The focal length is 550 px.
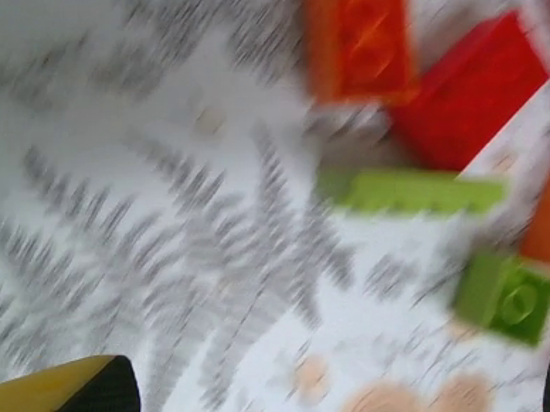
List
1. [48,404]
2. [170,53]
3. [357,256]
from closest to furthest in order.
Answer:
[48,404]
[170,53]
[357,256]

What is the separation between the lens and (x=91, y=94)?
0.177 meters

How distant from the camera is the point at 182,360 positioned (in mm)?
194

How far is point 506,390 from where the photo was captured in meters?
0.242

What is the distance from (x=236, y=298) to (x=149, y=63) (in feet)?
0.278

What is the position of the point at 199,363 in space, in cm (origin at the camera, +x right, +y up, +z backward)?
(-2.6, -5.4, -19.6)

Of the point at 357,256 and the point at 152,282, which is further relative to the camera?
the point at 357,256

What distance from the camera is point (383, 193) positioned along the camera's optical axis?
0.584 ft

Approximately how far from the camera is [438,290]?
0.741ft

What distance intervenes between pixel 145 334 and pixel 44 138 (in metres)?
0.070

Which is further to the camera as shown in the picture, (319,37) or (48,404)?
(319,37)

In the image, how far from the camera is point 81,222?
0.180m

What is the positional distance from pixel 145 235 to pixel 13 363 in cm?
5.3

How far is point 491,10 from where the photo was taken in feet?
0.734

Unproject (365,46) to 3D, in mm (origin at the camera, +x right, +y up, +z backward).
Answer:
(31, 54, -182)

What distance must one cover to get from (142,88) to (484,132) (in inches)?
4.84

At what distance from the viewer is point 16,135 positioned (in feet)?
0.564

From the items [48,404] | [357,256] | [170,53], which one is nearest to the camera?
[48,404]

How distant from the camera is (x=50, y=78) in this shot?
0.173 metres

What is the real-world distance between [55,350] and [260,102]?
4.07 inches

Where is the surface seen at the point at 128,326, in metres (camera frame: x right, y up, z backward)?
(-0.047, -0.039, -0.187)
